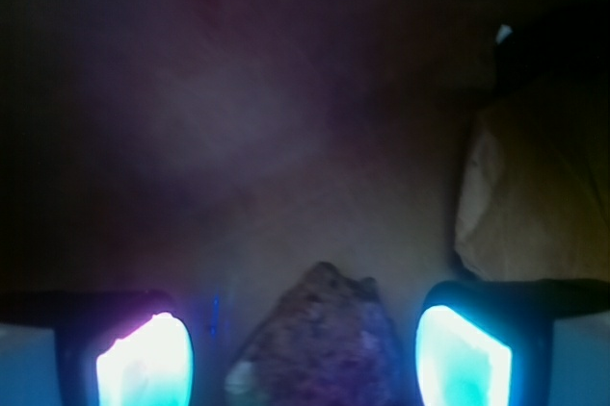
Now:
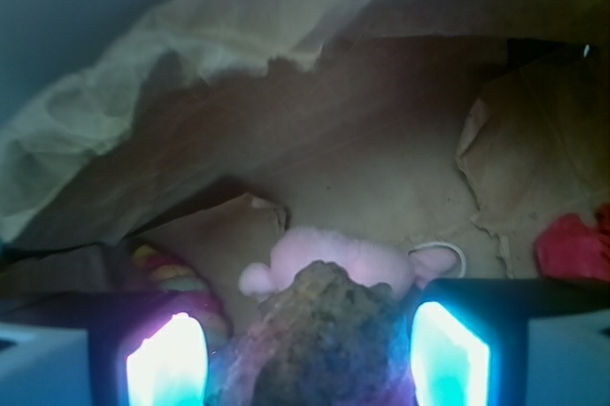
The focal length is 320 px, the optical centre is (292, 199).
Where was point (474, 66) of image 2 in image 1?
[454, 94]
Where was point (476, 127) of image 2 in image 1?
[487, 186]
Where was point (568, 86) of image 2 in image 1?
[595, 119]
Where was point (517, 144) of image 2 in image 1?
[541, 214]
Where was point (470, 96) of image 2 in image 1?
[456, 139]
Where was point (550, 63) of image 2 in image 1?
[565, 87]
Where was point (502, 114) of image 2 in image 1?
[512, 166]
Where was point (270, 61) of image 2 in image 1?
moved
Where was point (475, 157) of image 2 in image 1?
[484, 239]
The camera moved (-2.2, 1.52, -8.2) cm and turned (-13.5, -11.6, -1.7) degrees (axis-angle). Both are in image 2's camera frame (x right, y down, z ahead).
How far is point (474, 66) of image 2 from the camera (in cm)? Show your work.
Match in image 1: (454, 94)
Lens distortion: too large to triangulate
Depth ≈ 16.2 cm
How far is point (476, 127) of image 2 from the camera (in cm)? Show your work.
Match in image 1: (487, 186)
Lens distortion: small
With the camera's turn undone = (487, 186) rotated by (13.5, 11.6, 1.7) degrees = (603, 107)
Parallax in x = 603 - 476 = 127 px
Pixels from centre = 603 - 292 = 311 px
Depth = (focal length * move right - pixels from centre * move ahead) / parallax = (320 * (-2.2) - 311 * (-8.2)) / 127 = (-704 - (-2550.2)) / 127 = 1846.2 / 127 = 14.5 cm
